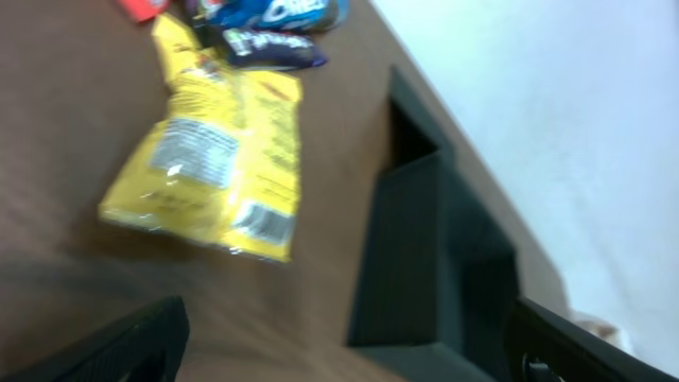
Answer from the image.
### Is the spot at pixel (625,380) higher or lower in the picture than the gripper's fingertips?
lower

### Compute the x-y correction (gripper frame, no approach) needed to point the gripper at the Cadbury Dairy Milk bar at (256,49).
2.5 inches to the left, then 2.1 inches up

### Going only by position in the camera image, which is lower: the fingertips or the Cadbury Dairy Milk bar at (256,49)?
the fingertips

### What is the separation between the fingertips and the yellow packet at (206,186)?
about 4.6 inches

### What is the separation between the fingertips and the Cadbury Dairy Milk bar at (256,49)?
about 8.8 inches

